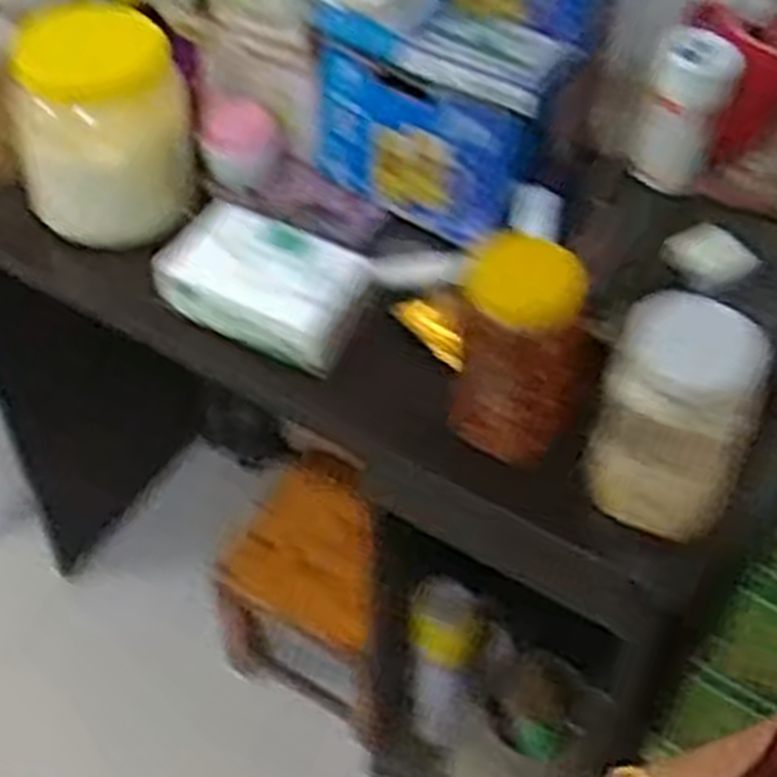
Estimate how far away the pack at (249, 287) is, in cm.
90.8
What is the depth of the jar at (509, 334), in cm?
78.8
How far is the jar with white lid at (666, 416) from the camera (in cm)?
73.6
